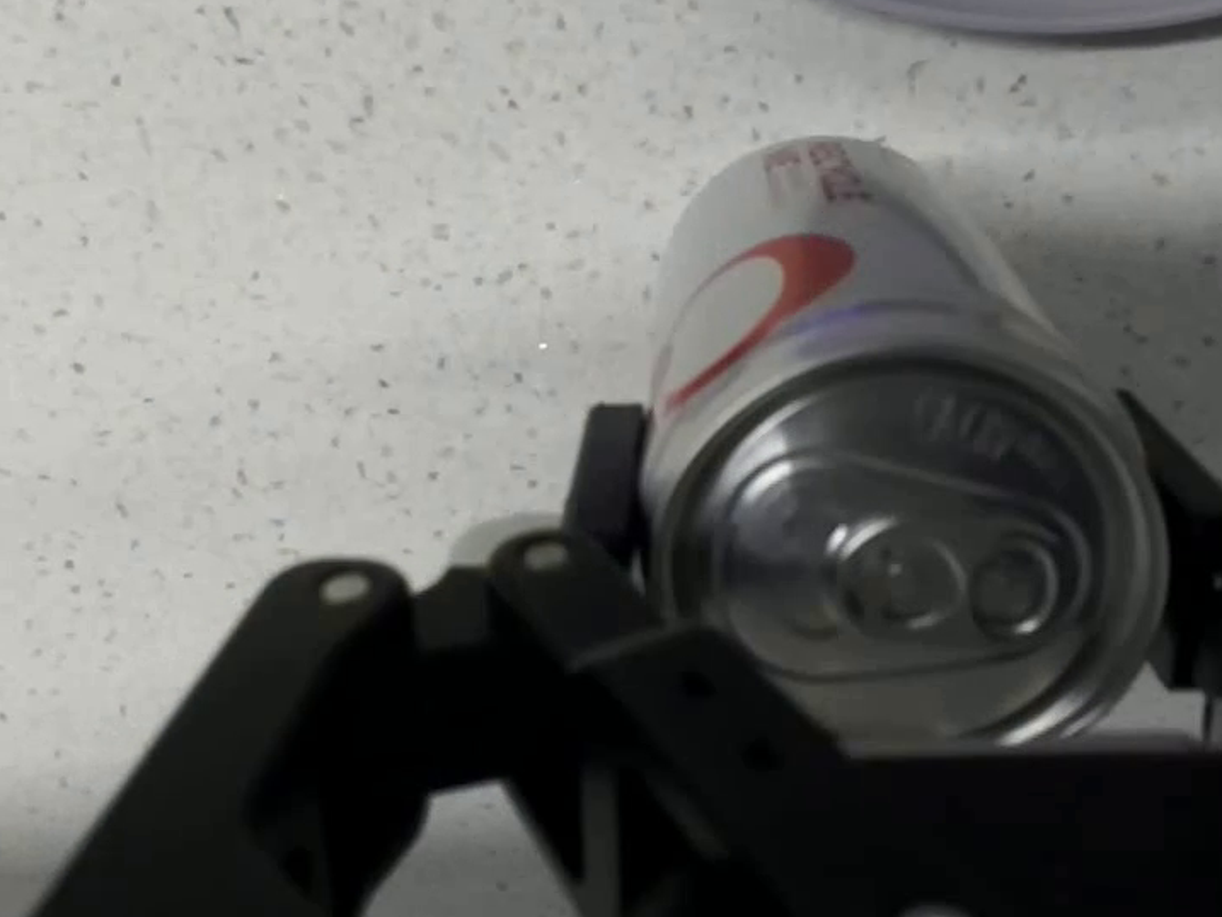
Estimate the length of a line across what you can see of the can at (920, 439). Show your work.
True size ≈ 5.4 cm
Opposite edges: (650, 439), (1135, 439)
Size in the image = 1135 − 650 = 485 px
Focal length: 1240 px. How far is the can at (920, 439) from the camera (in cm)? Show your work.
Distance = focal length × true size ÷ size in the image = 1240 × 5.4 ÷ 485 = 13.8 cm
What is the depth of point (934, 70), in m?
0.249
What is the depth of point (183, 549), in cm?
31.1
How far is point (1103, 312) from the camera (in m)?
0.266
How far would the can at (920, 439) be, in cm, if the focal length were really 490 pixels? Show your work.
Distance = focal length × true size ÷ size in the image = 490 × 5.4 ÷ 485 = 5.5 cm
